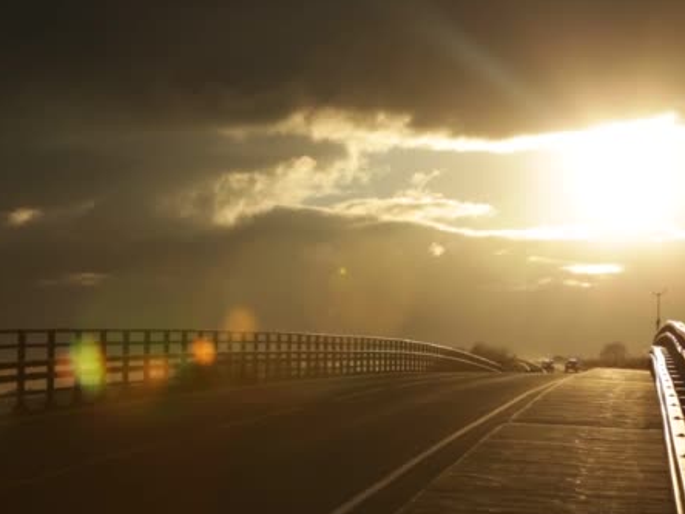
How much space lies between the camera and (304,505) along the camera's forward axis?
42.6 feet

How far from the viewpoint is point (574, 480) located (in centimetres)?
1478

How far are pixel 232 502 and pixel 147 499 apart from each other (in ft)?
3.24

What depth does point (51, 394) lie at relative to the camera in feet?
91.5

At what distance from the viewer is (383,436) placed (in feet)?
67.1

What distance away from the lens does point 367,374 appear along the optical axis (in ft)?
173

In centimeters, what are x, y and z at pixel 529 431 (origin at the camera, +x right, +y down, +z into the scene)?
(305, 283, 2088)

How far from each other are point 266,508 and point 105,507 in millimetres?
1643

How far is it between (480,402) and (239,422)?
763cm

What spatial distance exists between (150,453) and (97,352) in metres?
12.4

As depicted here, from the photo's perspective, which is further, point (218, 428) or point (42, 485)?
point (218, 428)

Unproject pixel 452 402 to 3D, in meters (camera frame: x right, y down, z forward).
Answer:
(2.50, 3.28, 29.14)

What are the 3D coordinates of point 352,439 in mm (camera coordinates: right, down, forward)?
(156, 2821, 20003)

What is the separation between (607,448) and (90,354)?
1502 centimetres

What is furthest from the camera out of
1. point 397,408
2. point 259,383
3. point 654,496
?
point 259,383

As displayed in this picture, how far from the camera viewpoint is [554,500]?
13220 mm

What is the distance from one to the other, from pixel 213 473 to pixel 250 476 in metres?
0.55

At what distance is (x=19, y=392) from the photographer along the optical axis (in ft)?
87.7

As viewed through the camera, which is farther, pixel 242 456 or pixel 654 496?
pixel 242 456

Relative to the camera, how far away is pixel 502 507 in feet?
41.8

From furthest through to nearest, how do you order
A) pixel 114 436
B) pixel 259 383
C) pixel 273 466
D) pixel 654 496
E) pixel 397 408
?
1. pixel 259 383
2. pixel 397 408
3. pixel 114 436
4. pixel 273 466
5. pixel 654 496

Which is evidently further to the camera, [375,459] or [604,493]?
[375,459]

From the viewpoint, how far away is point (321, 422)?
75.8 feet
